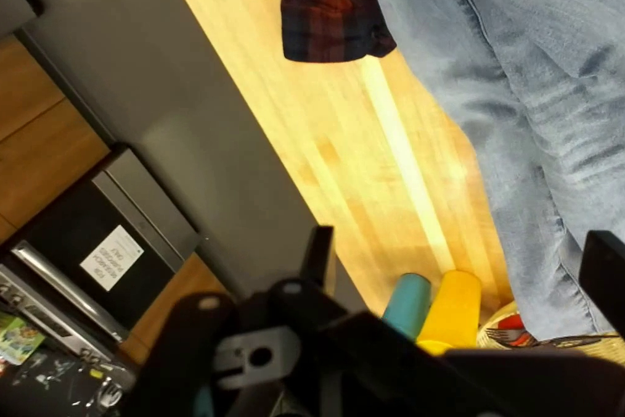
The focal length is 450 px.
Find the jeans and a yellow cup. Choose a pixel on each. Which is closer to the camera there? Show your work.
Jeans: at (572, 64), depth ≈ 34.6 cm
Yellow cup: at (449, 329), depth ≈ 59.7 cm
Comparison: 34.6 < 59.7
Answer: jeans
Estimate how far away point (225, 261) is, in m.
3.13
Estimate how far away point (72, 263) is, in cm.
219.5
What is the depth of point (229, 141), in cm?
221.9
